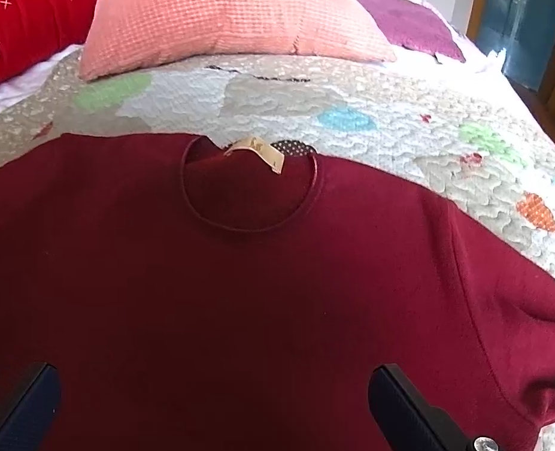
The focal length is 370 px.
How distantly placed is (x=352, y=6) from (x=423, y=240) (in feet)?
1.185

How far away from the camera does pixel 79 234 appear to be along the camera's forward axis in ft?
0.686

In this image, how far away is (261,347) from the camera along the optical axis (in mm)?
179

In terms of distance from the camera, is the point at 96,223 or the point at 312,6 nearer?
the point at 96,223

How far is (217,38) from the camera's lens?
412mm

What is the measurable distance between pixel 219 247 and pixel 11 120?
1.012 feet

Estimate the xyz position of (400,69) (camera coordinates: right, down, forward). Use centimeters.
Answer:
(18.7, -22.8, 48.8)

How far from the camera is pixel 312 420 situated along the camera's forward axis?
6.15 inches

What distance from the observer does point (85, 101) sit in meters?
0.350

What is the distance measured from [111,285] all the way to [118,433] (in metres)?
0.085

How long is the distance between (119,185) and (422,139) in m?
0.285

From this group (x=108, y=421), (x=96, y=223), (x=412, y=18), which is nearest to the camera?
(x=108, y=421)

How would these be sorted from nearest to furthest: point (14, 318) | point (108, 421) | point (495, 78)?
point (108, 421) < point (14, 318) < point (495, 78)

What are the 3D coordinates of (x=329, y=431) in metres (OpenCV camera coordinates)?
(0.028, 0.095, 0.153)

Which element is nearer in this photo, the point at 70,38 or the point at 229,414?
the point at 229,414

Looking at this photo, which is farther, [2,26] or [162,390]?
[2,26]

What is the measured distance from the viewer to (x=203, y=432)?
0.476 ft

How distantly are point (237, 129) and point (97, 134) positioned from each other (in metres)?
0.131

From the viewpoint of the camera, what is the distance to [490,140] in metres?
0.372

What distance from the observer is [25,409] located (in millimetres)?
69

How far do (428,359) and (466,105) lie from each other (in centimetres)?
38.0

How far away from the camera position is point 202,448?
14.0 cm

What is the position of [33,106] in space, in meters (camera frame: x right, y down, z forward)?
(-0.273, -0.148, 0.344)
